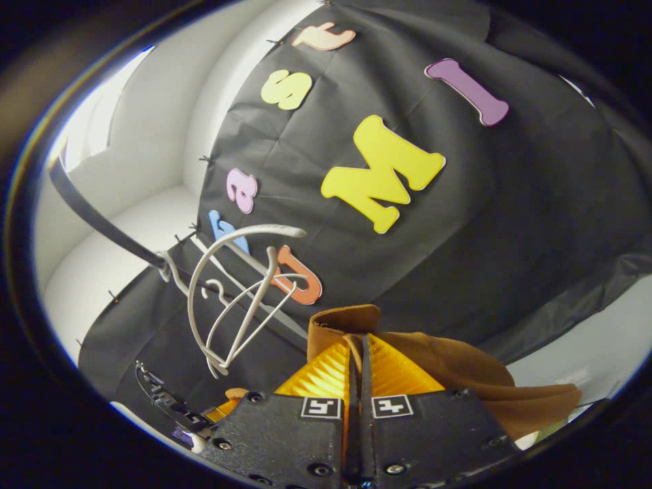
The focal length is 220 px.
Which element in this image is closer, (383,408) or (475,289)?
(383,408)

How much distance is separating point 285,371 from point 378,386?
42.21 inches

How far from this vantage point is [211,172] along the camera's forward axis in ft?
3.607

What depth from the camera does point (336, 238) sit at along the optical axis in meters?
0.816

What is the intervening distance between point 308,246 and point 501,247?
73.0 cm

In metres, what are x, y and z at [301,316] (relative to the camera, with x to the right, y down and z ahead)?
(-0.135, 0.421, 1.085)

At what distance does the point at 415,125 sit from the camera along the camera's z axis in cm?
52.5

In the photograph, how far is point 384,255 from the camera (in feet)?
2.443

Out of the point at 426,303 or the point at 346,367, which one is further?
the point at 426,303

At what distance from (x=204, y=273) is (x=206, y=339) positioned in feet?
1.437

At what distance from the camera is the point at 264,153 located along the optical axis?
861mm

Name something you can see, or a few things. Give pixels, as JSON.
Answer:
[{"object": "black rail", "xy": [98, 216]}]

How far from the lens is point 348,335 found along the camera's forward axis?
0.447 ft

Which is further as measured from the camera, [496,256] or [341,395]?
[496,256]

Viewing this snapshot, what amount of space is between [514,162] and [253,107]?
1.083 m

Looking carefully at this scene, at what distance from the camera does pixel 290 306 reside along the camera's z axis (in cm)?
110.8

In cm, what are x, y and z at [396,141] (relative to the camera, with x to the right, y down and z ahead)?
(20.3, -35.8, 57.1)

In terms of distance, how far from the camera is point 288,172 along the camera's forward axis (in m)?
0.828
